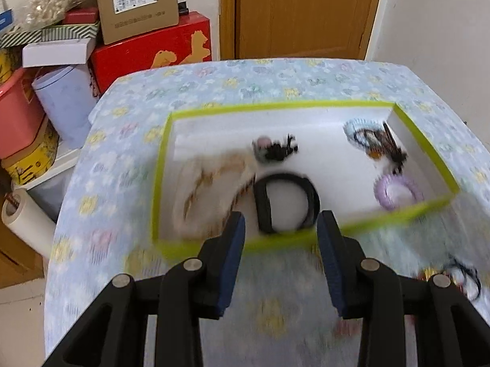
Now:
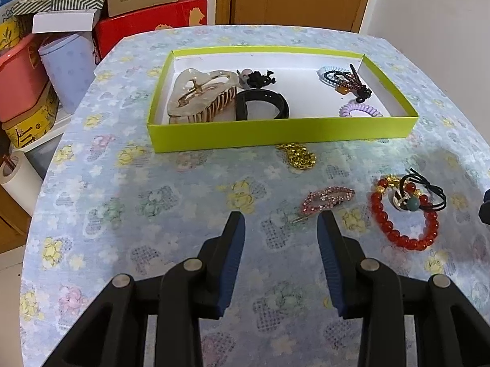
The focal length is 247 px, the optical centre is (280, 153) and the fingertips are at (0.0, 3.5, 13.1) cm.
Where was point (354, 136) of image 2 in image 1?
[391, 221]
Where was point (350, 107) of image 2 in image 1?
[386, 182]
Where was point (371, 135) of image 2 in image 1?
[408, 216]
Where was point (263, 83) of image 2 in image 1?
[283, 156]
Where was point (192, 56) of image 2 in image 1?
[196, 118]
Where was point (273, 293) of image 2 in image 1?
out of view
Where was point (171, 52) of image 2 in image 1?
[170, 113]
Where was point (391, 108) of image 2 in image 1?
[427, 173]
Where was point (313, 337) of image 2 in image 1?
out of view
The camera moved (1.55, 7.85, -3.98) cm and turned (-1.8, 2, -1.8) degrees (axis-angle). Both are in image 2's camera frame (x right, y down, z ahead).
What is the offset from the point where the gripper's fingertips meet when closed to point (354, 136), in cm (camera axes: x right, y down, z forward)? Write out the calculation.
In image 1: (391, 221)
Lens distortion: too large to triangulate
Depth by eye ≈ 24.3 cm
Right of the camera ≈ 7.5 cm
Down from the camera ≈ -1.8 cm
Offset = (right, down, depth) − fingertips = (7.5, -1.8, 24.3) − (0.0, 3.5, 13.1) = (7.5, -5.3, 11.2) cm
If I closed now, would that point be between the fingertips? no
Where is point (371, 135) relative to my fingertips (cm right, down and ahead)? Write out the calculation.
In image 1: (408, 216)
Lens distortion: too large to triangulate
Depth by eye ≈ 24.8 cm
Right of the camera ≈ 9.6 cm
Down from the camera ≈ -1.9 cm
Offset = (right, down, depth) − fingertips = (9.6, -1.9, 24.8) − (0.0, 3.5, 13.1) = (9.6, -5.4, 11.7) cm
If I closed now, would that point be between the fingertips? no
